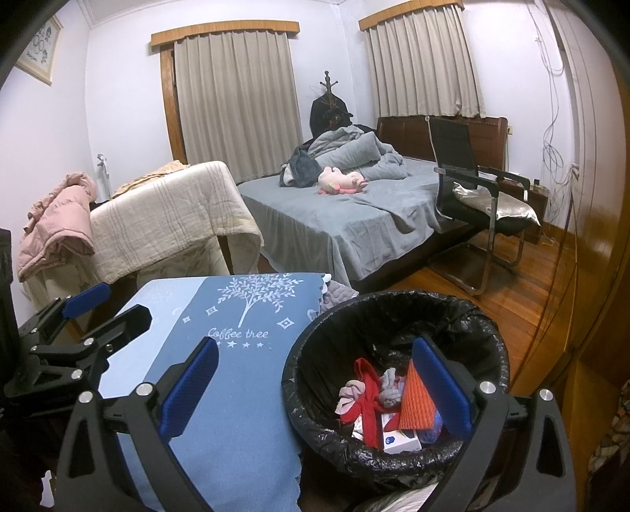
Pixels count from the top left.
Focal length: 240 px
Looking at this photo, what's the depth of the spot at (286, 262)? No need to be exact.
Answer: 152 centimeters
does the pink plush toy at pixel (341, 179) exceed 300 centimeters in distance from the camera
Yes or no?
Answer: no
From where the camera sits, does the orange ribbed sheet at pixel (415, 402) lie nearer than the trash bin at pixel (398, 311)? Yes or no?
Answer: yes
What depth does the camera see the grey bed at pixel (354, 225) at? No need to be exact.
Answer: 101 centimeters
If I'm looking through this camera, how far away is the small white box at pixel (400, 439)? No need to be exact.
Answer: 29 centimeters
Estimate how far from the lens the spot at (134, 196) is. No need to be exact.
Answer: 64 centimeters
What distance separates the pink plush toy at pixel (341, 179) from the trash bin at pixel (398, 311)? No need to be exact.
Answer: 106 centimeters
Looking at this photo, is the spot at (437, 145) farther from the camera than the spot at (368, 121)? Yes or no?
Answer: no
